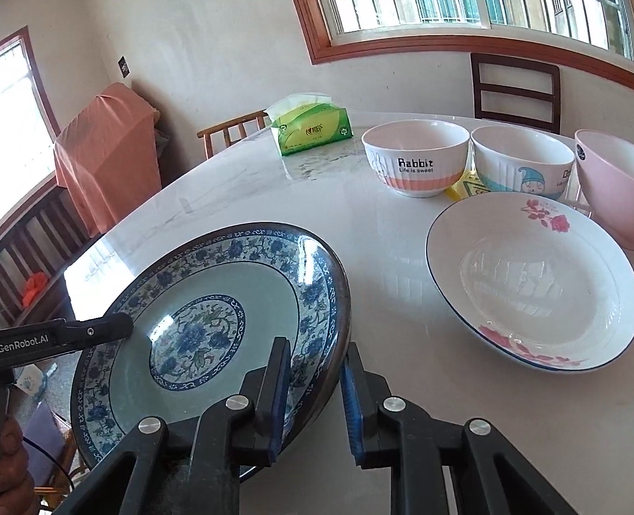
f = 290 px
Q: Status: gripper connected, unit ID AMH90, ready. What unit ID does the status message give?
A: The unit ID is AMH90.
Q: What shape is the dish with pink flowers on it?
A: Round and shallow
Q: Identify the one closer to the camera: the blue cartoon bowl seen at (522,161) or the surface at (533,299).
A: the surface at (533,299)
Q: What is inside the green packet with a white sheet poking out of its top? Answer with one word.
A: Tissues
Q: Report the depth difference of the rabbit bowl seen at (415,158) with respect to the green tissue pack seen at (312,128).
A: -23 centimetres
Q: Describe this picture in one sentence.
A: A black gripper is next to a blue-and-white patterned plate on a pale marbled table, with bowls, a floral dish and a green tissue pack also on the table.
